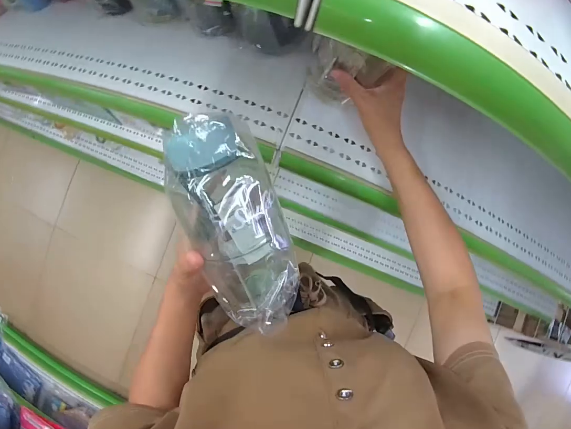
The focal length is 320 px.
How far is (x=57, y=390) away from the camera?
1.003m

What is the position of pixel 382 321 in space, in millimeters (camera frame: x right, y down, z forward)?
(173, 184, 525)

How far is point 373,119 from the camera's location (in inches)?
14.29

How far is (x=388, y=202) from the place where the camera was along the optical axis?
45.2cm

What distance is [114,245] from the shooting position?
1566 millimetres

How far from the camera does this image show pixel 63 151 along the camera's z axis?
1222 mm

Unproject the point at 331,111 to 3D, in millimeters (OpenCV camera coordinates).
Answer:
(70, -150, 453)

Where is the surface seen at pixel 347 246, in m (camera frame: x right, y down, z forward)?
(0.239, 0.123, 1.222)

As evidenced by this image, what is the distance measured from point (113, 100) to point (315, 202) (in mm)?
554

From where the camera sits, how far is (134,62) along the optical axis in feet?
1.414

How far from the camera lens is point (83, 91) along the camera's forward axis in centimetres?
43.7

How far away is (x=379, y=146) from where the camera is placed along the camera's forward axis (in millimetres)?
378

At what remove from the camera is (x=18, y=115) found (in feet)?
3.722

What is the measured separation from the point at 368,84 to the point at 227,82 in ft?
0.684
